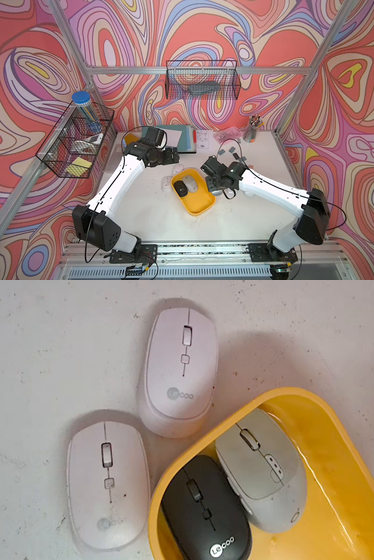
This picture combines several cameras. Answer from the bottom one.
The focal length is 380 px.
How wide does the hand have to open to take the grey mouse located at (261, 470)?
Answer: about 6 cm
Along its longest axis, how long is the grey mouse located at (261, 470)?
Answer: about 9 cm
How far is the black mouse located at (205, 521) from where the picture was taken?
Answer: about 30 cm
